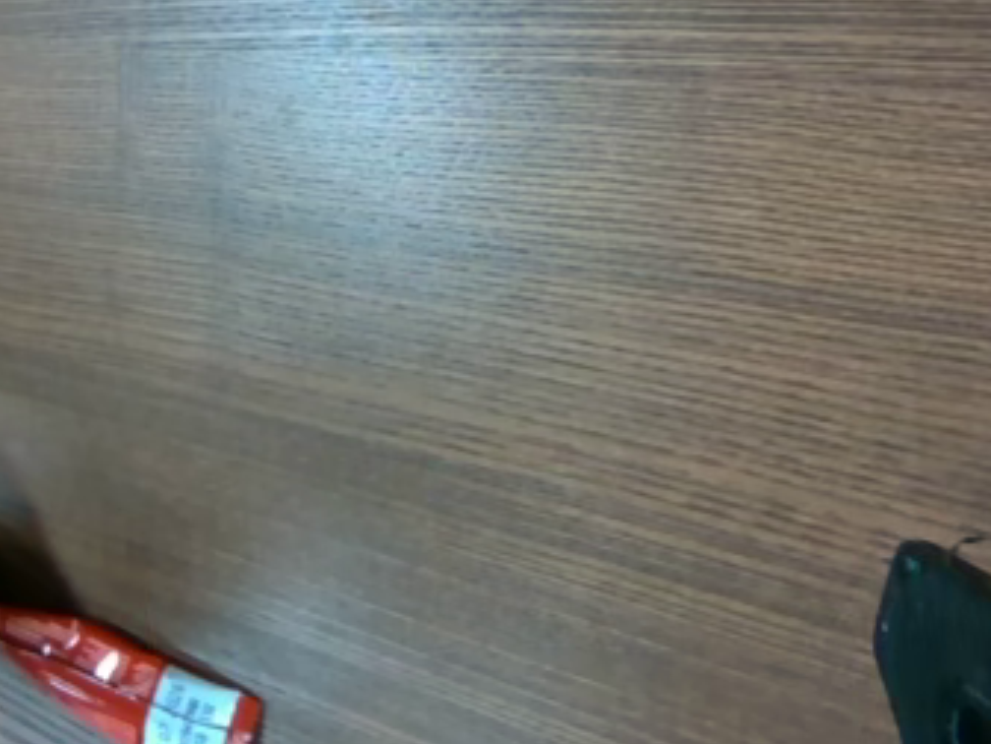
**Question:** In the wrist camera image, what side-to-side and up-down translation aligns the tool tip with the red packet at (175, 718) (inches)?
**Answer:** Shift it 3.0 inches to the left and 7.3 inches down.

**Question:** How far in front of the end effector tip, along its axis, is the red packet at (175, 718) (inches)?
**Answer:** About 5.2 inches along the axis.

